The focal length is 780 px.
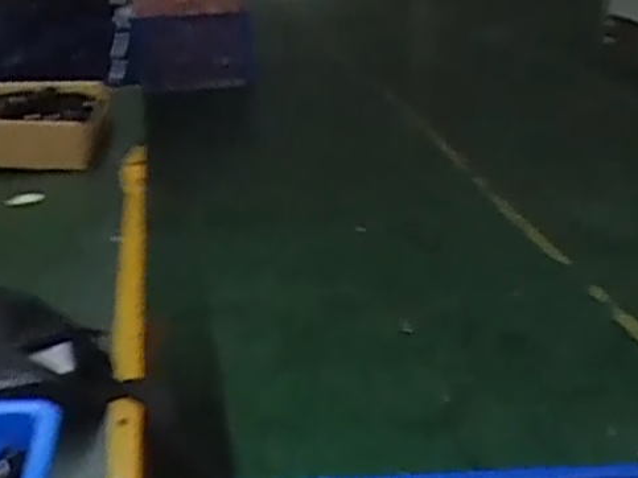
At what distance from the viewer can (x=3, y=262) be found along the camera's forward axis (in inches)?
36.66

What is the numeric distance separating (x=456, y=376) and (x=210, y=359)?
1.929ft

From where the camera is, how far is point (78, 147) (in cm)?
98.7

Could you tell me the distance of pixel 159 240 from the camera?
2.019 metres

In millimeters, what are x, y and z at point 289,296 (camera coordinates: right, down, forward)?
(-76, 150, 2040)

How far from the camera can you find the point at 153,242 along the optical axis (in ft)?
6.651

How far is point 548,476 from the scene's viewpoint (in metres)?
0.973

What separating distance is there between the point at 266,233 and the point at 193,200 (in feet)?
0.637

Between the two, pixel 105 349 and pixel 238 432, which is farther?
pixel 238 432

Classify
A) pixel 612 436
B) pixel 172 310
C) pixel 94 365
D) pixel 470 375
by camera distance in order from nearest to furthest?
pixel 94 365 < pixel 612 436 < pixel 470 375 < pixel 172 310

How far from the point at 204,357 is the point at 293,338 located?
0.694ft

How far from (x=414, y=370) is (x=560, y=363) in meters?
0.342

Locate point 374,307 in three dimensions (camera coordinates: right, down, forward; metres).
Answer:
(0.139, 0.171, 1.973)

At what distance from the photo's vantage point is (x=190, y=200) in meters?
1.898

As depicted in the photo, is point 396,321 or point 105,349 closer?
point 105,349

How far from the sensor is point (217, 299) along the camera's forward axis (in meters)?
2.098

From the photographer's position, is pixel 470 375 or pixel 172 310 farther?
pixel 172 310

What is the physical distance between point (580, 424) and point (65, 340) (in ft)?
4.771

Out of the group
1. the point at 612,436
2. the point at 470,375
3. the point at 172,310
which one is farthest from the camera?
the point at 172,310

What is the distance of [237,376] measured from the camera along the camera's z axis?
174.5 cm

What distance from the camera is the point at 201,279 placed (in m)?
2.069

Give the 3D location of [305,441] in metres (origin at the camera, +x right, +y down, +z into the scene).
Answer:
(-0.030, 0.453, 1.749)

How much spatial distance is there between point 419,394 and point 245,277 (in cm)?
52.6
